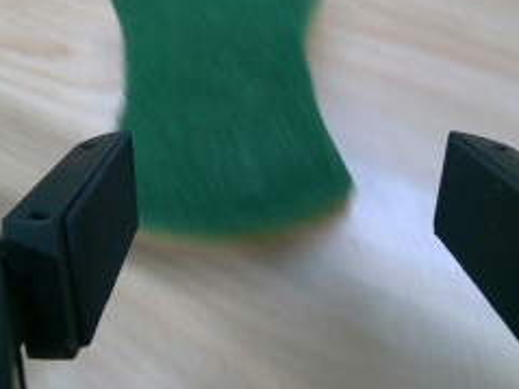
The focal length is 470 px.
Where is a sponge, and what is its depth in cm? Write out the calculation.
Location: (242, 172)
Opposite edges: (123, 113), (312, 82)
Size in pixels = sqrt((312 - 123)**2 + (113 - 82)**2) = 192 px
Real size ~ 5.9 cm
Depth = focal length * real size / size in pixels = 470 * 5.9 / 192 = 14.4 cm
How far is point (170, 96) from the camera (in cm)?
14.7
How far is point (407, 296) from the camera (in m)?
0.144
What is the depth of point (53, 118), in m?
0.179
